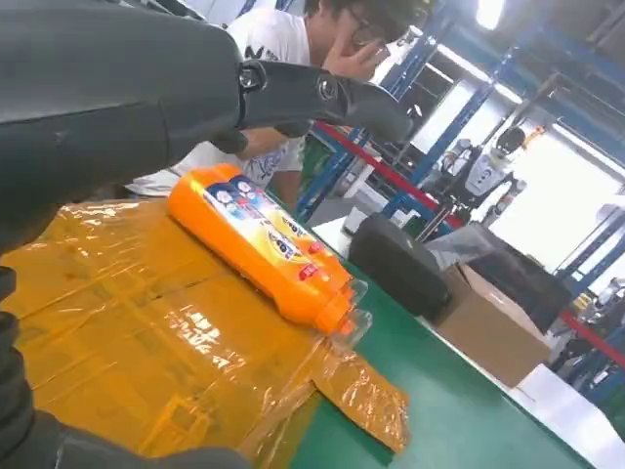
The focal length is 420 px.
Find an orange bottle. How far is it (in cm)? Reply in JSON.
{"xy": [208, 205], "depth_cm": 51.6}
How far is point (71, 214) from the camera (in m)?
0.426
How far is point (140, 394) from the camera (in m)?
0.300
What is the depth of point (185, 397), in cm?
32.3
